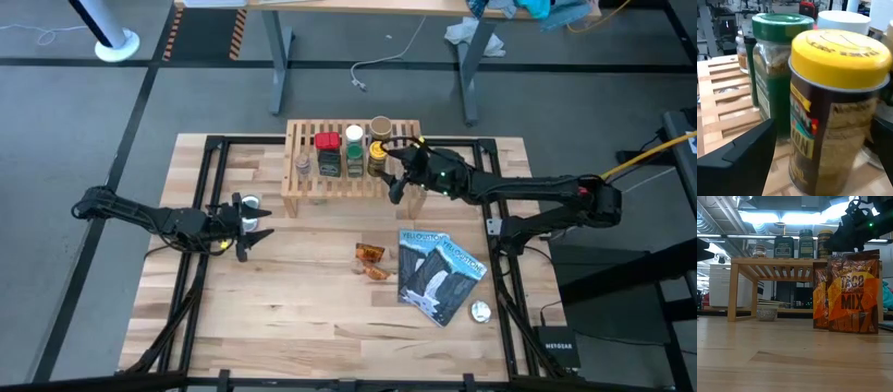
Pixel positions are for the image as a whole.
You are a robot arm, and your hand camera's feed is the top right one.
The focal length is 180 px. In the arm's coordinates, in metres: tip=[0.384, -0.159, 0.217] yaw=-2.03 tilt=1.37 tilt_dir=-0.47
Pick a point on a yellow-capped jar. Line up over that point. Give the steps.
Yellow-capped jar: pixel (837, 109)
Spot straight below the gripper: (825, 128)
Gap right in the image ≈ 0.001 m
Gap up in the image ≈ -0.017 m, after correcting for the viewing angle (in raw pixels, the point is above the landing spot)
Image right, in the arm's axes = (cos(yaw), sin(yaw)) = (cos(-2.03), sin(-2.03)) = (-0.443, -0.896)
Image up, in the arm's axes = (-sin(yaw), cos(yaw)) = (0.896, -0.443)
Move = gap right * image right + gap up * image up = 0.001 * (-0.443, -0.896) + (-0.017) * (0.896, -0.443) = (-0.016, 0.007) m
Goal = tip + move = (0.384, -0.159) + (-0.016, 0.007) = (0.368, -0.152) m
Length of the move = sqrt((-0.016)^2 + 0.007^2) = 0.017 m
Lined up already (within 0.02 m)? 0.017 < 0.02, so yes
